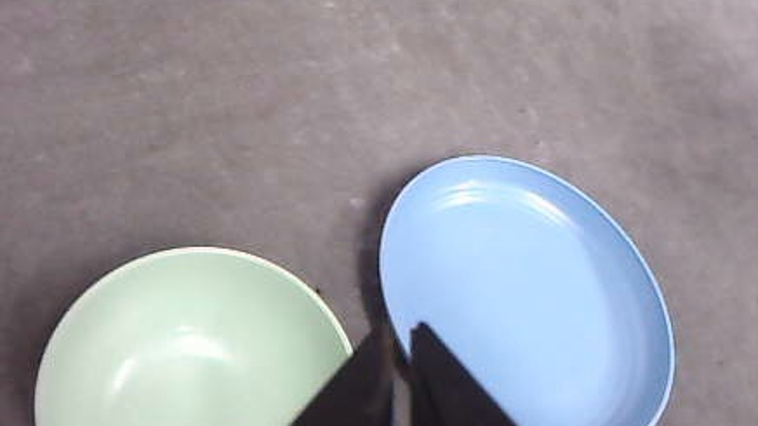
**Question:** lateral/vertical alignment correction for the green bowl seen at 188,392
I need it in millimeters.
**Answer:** left: 106 and down: 172

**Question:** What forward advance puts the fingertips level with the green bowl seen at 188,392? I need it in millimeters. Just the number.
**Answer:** 219

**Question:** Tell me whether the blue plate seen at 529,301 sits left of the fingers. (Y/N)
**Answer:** N.

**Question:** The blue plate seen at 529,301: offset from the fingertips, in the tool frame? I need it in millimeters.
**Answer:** right: 79, down: 187 and forward: 330

